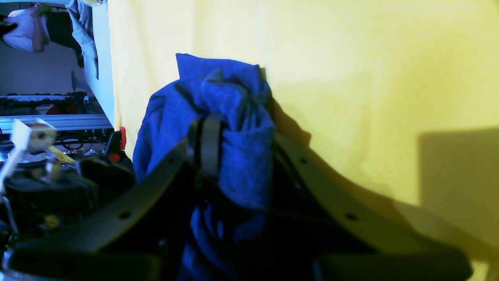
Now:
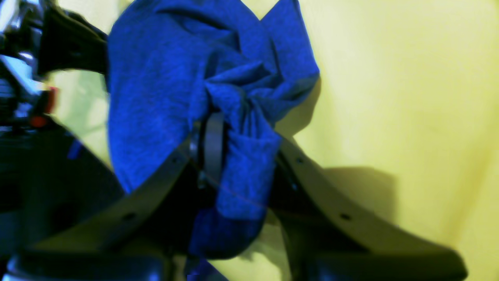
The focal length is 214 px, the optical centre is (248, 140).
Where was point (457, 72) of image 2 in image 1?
out of view
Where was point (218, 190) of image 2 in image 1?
moved
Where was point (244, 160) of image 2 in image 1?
moved
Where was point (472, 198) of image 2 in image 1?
out of view
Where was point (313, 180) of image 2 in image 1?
on the gripper
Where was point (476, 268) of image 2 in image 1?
out of view
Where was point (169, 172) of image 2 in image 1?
on the gripper
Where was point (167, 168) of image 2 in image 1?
on the gripper
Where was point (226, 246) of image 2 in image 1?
moved
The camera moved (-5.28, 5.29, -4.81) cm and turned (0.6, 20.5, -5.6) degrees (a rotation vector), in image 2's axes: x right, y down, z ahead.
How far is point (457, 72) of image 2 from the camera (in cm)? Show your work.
In image 1: out of view, so can't triangulate
Estimated depth ~ 10.6 cm
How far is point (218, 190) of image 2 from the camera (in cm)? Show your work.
In image 1: it moved, so can't triangulate
Estimated depth ~ 9.0 cm
